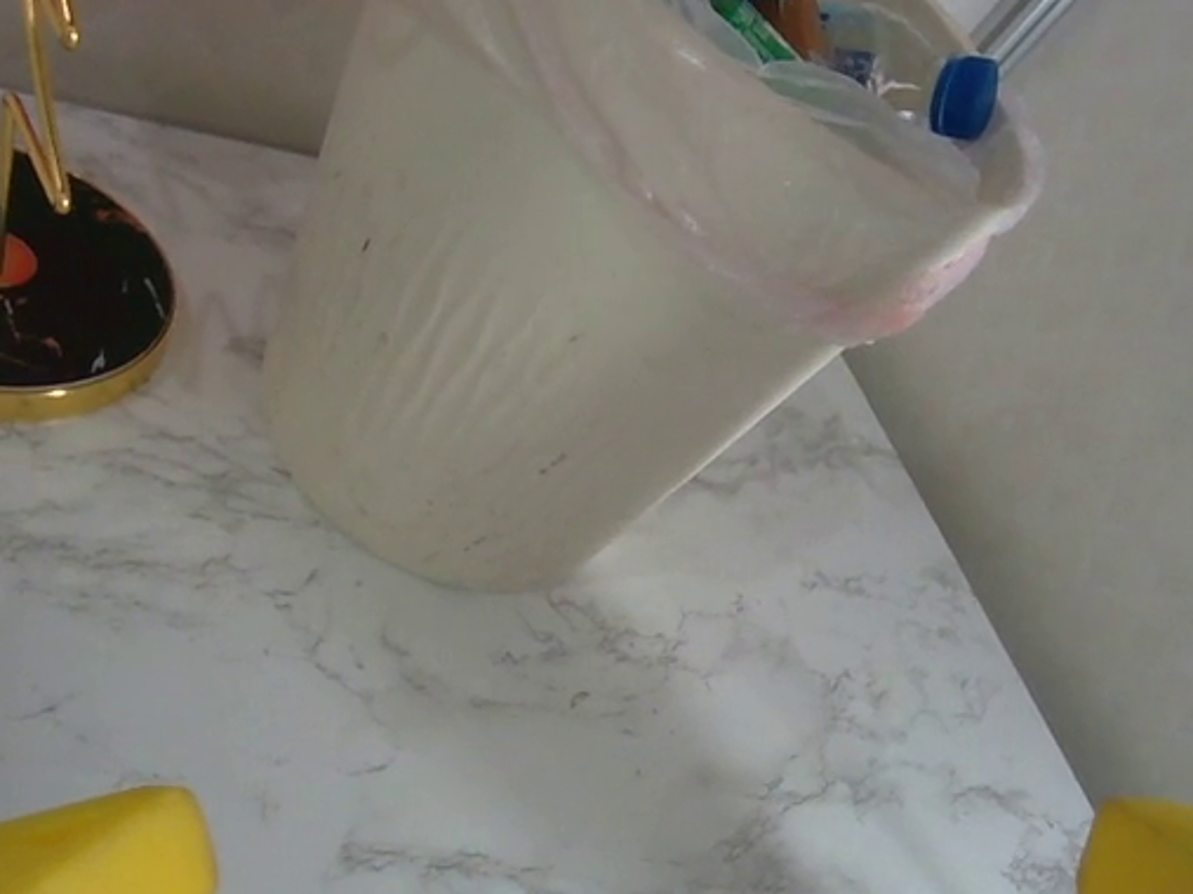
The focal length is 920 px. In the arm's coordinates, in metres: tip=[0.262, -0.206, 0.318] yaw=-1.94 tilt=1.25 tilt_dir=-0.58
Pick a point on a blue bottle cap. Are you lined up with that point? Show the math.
Blue bottle cap: pixel (965, 95)
Spot straight below the gripper: below the image
Offset right in the image ≈ 0.160 m
Offset up in the image ≈ 0.361 m
Image right, in the arm's axes = (cos(yaw), sin(yaw)) = (cos(-1.94), sin(-1.94)) = (-0.361, -0.933)
Image up, in the arm's axes = (-sin(yaw), cos(yaw)) = (0.933, -0.361)
Move = offset right × image right + offset up × image up = 0.160 × (-0.361, -0.933) + 0.361 × (0.933, -0.361) = (0.279, -0.280) m
Goal = tip + move = (0.262, -0.206) + (0.279, -0.280) = (0.541, -0.486) m
Distance to move = √(0.279² + (-0.280)²) = 0.395 m
Lined up (within 0.02 m)? 0.395 ≥ 0.02, so no
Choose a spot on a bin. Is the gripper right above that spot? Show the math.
Bin: pixel (523, 347)
Spot straight below the gripper: below the image
Offset right in the image ≈ 0.026 m
Offset up in the image ≈ 0.229 m
Image right, in the arm's axes = (cos(yaw), sin(yaw)) = (cos(-1.94), sin(-1.94)) = (-0.361, -0.933)
Image up, in the arm's axes = (-sin(yaw), cos(yaw)) = (0.933, -0.361)
Move = offset right × image right + offset up × image up = 0.026 × (-0.361, -0.933) + 0.229 × (0.933, -0.361) = (0.204, -0.107) m
Goal = tip + move = (0.262, -0.206) + (0.204, -0.107) = (0.466, -0.313) m
Distance to move = √(0.204² + (-0.107)²) = 0.230 m
Lined up (within 0.02 m)? 0.230 ≥ 0.02, so no
